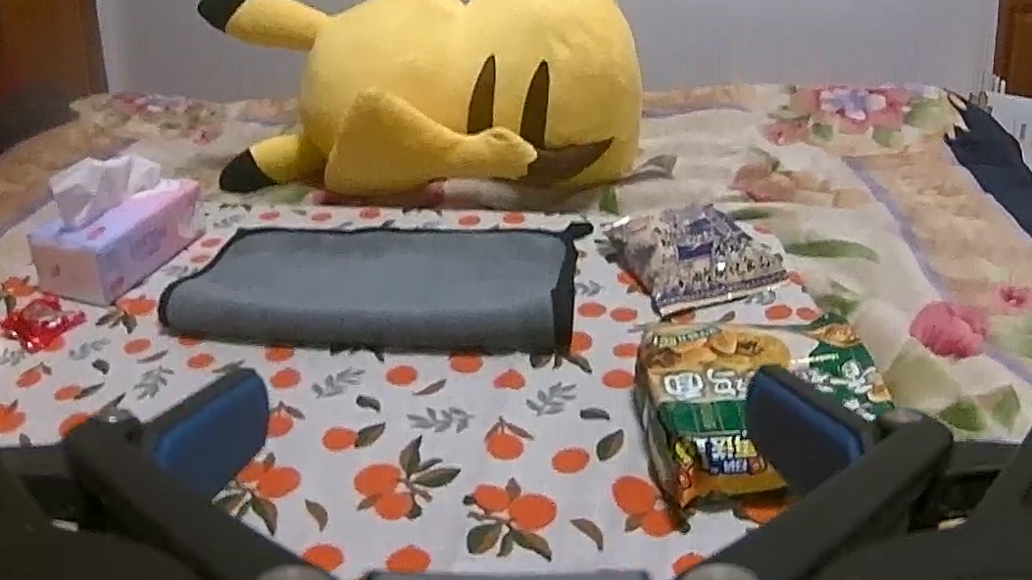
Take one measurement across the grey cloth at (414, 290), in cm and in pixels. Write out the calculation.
Physical size: about 30.9 cm
Edge pixels: (162, 295), (572, 287)
Apparent size = sqrt((572 - 162)^2 + (295 - 287)^2) = 410 px
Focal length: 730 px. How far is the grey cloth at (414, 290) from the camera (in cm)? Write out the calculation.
Distance from the camera = focal length * physical size / apparent size = 730 * 30.9 / 410 = 55.0 cm
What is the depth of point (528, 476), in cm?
36.6
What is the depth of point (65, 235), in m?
0.53
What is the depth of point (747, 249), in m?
0.56
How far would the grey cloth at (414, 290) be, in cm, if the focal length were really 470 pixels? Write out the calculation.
Distance from the camera = focal length * physical size / apparent size = 470 * 30.9 / 410 = 35.4 cm
